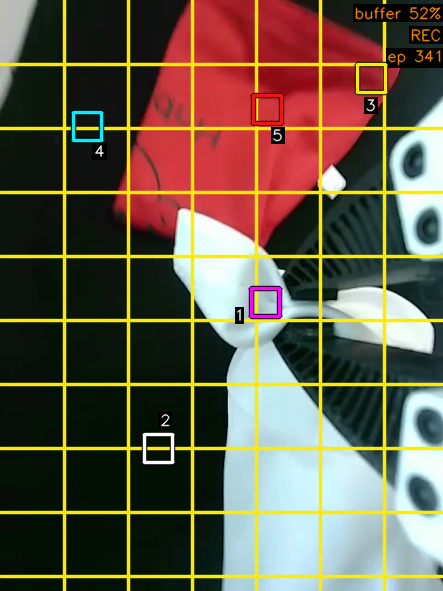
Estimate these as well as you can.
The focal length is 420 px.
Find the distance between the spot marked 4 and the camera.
I'd say 324 mm.
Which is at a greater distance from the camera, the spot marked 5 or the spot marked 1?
Looks like the spot marked 5.
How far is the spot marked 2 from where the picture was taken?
287 mm.
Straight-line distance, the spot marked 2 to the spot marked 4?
Around 245 mm.
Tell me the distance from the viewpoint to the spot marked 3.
Estimated at 279 mm.
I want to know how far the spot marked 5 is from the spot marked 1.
They're about 203 mm apart.
